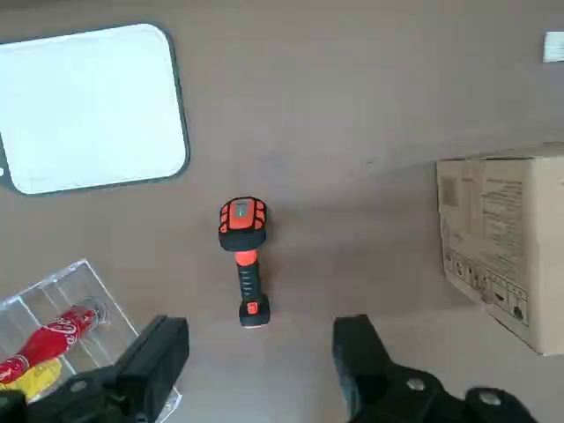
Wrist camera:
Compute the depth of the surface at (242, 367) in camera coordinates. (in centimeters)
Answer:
61.0
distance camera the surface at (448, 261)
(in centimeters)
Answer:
54.5
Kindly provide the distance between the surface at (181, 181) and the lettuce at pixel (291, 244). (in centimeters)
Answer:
No lettuce in this image.
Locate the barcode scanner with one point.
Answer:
(242, 221)
